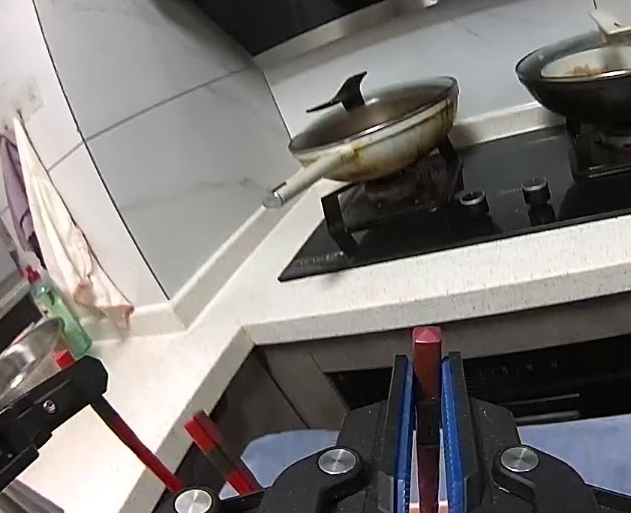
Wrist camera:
From where the camera stands, is the point at x=524, y=464 or the point at x=191, y=39 closer?
Answer: point at x=524, y=464
distance the point at x=541, y=97 and the point at x=362, y=13
(Unit: millimetres) Leave out the unit.
Answer: 444
I'd like to know the distance between the point at x=524, y=464 and the point at x=561, y=341. (Unit: millimetres) Leave out the unit.
Answer: 530
Depth reading at the point at x=603, y=37? (Unit: millimetres) Leave out the unit.
Answer: 540
For the point at x=362, y=13 and the point at x=541, y=97, which is farther from the camera?
Answer: point at x=362, y=13
The point at x=603, y=37 to the point at x=191, y=39, how far? (Unit: millimetres) Leave out the unit.
Answer: 791
please estimate depth for the point at x=561, y=341
(Unit: millimetres) Leave out the unit.
Answer: 519
